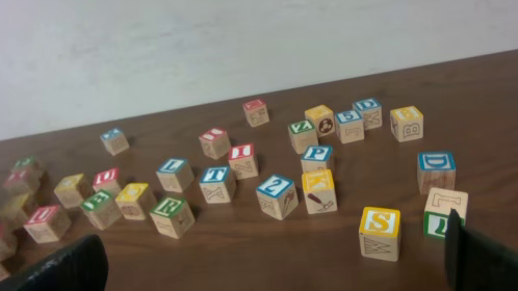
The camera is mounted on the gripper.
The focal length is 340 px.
Along the approach axis only, how far from the fingertips to the block at 380,234? Roughly is fine.
Answer: 0.14m
The gripper tips — how far from the red-faced cube at 243,162? Roughly is fine.
Answer: 0.31m
What lateral correction lines the TCP up with the block at 380,234? Roughly is fine.
Answer: right: 0.09m
